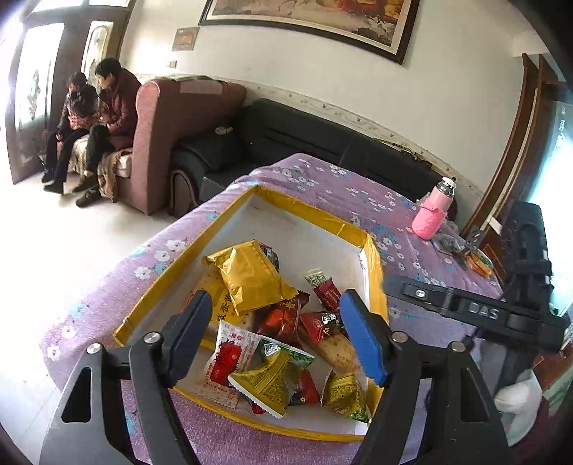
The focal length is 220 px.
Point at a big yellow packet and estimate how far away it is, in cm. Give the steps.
Pixel: (251, 279)
Endpoints: (237, 244), (267, 305)
Size in the image = sqrt((267 - 237)**2 + (305 - 244)**2) = 68 px
Physical size ~ 6.8 cm
Distance from the camera = focal length * physical size / size in the image = 220 * 6.8 / 68 = 22.0 cm
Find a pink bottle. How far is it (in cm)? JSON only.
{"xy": [432, 211], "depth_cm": 48.9}
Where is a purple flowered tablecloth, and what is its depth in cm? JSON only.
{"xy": [333, 182], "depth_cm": 63.2}
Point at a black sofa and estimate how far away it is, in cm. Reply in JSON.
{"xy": [287, 136], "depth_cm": 152.5}
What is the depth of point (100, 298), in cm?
16.5
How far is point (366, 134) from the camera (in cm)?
154.3
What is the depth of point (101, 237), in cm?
106.7
